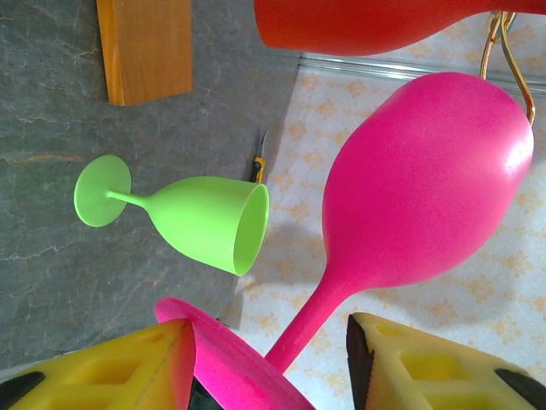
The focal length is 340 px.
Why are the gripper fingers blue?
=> The gripper fingers are actually yellow with black parts, not blue.
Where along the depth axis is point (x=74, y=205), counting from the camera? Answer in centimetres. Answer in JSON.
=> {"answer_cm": 31.9}
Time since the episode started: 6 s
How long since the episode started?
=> 6 seconds
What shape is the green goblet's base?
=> The green goblet's base is a flat, round disc.
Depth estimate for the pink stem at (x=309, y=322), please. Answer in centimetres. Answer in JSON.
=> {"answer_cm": 11.6}
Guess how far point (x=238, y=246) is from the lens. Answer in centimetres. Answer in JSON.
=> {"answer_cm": 32.9}
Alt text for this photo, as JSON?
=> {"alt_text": "A wrist-camera view of yellow gripper fingers near colorful plastic goblets on a kitchen counter"}
